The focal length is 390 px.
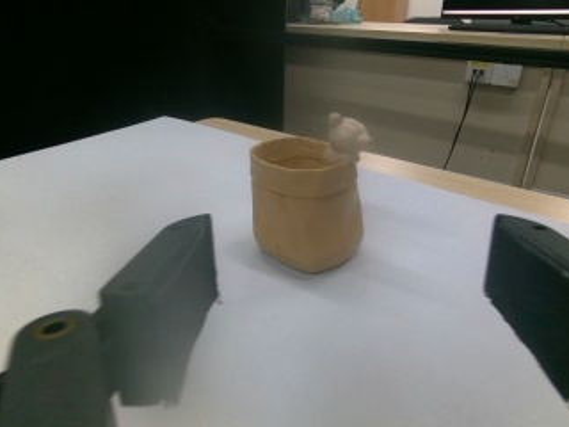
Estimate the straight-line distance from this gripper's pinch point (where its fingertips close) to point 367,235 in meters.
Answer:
0.212

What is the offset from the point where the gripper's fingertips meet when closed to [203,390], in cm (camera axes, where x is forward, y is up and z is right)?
(8.6, -8.1, -5.8)

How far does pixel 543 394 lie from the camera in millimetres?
182

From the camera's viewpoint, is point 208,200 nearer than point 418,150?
Yes

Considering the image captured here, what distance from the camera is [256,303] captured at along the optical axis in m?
0.252

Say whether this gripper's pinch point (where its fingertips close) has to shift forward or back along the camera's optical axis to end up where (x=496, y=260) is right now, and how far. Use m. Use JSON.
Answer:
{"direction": "back", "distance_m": 0.026}

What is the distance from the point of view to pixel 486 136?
1.340m

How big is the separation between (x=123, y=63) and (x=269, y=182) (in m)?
0.814

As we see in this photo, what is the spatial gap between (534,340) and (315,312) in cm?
17.4

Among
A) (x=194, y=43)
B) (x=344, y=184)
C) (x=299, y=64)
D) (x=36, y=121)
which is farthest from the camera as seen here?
(x=299, y=64)

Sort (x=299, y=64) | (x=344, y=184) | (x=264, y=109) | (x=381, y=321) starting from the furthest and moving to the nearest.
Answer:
1. (x=299, y=64)
2. (x=264, y=109)
3. (x=344, y=184)
4. (x=381, y=321)

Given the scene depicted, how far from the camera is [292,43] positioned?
4.339ft

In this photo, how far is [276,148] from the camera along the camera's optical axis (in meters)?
0.299

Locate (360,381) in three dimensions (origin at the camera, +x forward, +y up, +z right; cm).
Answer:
(19.6, -8.7, 3.9)

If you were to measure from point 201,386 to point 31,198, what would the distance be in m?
0.305

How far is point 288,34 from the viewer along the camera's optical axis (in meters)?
1.310

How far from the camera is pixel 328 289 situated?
260 mm

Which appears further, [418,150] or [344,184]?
[418,150]

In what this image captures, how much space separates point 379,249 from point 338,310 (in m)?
0.076

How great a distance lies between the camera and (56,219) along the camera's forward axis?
1.174ft

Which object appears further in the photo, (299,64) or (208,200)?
(299,64)

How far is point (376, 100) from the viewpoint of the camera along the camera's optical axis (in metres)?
1.557

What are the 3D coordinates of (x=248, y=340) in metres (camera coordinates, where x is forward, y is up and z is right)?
(0.224, -0.073, -0.021)

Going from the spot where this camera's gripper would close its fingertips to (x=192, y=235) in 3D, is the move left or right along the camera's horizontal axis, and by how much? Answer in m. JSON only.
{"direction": "left", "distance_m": 0.038}

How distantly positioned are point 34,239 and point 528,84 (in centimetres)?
139.3

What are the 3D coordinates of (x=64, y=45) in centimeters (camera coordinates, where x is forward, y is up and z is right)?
(79.0, 33.1, -43.0)

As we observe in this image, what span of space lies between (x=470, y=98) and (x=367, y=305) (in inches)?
52.01
